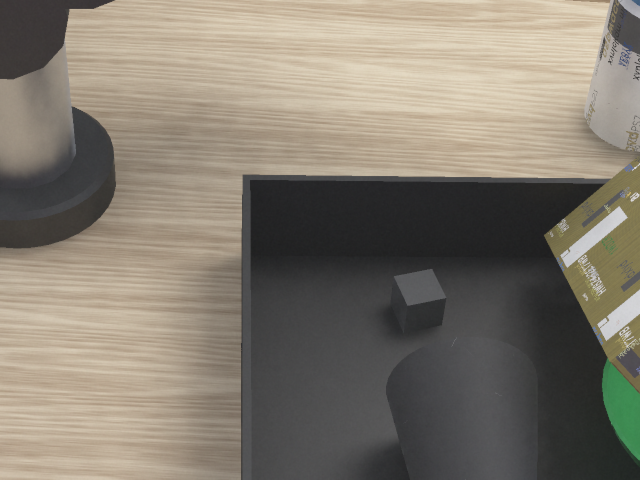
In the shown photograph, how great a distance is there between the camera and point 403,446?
2.661 feet

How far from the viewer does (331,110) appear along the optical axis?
1.10 meters

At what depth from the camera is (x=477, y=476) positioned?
0.76 m

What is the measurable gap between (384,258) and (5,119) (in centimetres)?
27.4

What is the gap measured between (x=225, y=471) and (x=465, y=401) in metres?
0.16

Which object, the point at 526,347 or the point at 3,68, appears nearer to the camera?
the point at 3,68

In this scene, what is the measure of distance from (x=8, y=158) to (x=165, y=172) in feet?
0.43

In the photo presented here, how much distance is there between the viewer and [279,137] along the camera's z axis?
1.07m

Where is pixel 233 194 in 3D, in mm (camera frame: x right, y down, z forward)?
(-63, -33, 1024)

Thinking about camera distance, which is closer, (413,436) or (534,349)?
(413,436)

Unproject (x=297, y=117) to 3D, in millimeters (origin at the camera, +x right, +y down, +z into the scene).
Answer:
(-17, -95, 1088)

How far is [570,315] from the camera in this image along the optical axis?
3.126 feet

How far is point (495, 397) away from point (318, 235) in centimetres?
22.0

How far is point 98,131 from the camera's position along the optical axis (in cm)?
101.2

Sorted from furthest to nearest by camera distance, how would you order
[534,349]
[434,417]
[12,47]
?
[534,349] → [12,47] → [434,417]

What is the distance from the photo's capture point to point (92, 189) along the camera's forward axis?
0.97 m

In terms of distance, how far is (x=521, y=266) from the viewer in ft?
3.23

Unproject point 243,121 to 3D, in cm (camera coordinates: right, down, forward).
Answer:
(-5.9, -9.1, 108.2)

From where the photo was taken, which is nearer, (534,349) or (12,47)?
(12,47)

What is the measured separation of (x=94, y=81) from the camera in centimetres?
110.6

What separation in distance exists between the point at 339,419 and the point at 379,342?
70 millimetres

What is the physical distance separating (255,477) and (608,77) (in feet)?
1.36

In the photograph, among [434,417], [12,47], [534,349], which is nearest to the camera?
[434,417]
